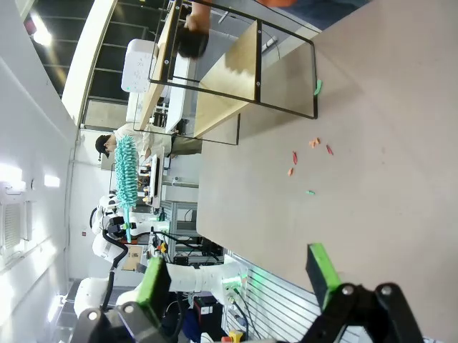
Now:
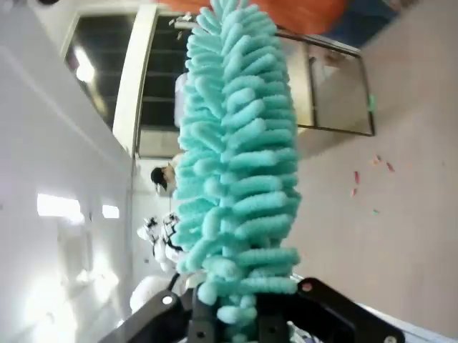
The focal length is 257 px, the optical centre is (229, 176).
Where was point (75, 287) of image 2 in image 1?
[13, 256]
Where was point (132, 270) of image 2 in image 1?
[70, 243]
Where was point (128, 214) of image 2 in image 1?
[69, 184]
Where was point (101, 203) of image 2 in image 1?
[42, 171]
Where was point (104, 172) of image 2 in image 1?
[48, 139]
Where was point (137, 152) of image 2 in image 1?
[82, 122]
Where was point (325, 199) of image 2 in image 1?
[262, 177]
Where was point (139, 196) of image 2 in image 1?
[81, 167]
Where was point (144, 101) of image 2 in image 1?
[96, 71]
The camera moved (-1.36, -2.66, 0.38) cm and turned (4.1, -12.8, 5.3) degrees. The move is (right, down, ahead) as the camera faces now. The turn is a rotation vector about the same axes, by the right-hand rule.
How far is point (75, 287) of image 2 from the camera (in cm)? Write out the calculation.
Match in image 1: (13, 256)
Lens distortion: too large to triangulate
Depth: about 253.6 cm
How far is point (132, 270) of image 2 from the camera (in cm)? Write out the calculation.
Match in image 1: (70, 243)
Lens distortion: too large to triangulate
Depth: about 517.5 cm
